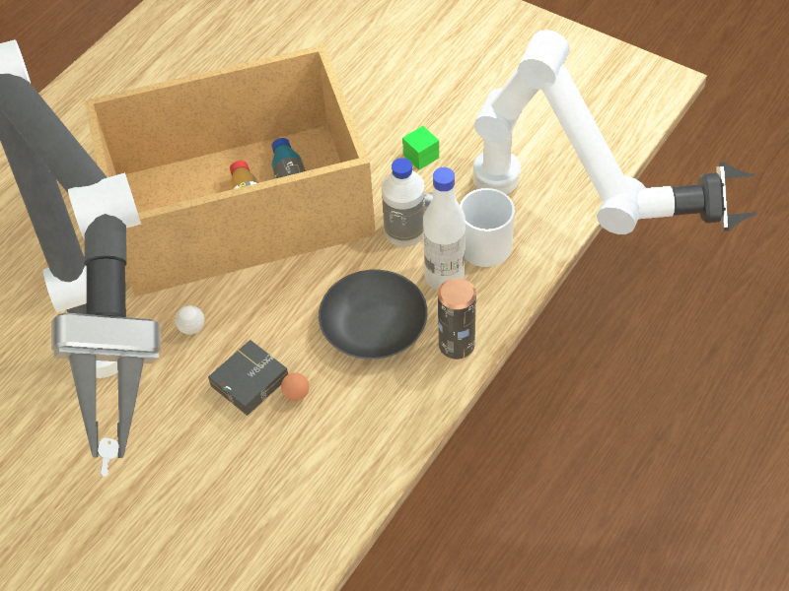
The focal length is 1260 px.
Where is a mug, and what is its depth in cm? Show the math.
Position in the image: (487, 216)
Edges: (485, 188), (492, 265)
Size in pixels = sqrt((492 - 485)^2 + (265 - 188)^2) = 77 px
Real size: about 11.8 cm
Distance = focal length * real size / size in pixels = 1260 * 11.8 / 77 = 193.1 cm
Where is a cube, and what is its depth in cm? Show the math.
Position in the image: (421, 147)
Edges: (412, 132), (430, 163)
Size in pixels = sqrt((430 - 412)^2 + (163 - 132)^2) = 36 px
Real size: about 5.7 cm
Distance = focal length * real size / size in pixels = 1260 * 5.7 / 36 = 199.5 cm
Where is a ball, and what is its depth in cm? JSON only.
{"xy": [295, 386], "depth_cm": 176.0}
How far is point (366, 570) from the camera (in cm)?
251.3
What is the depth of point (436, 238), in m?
1.791
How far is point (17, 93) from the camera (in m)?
1.471
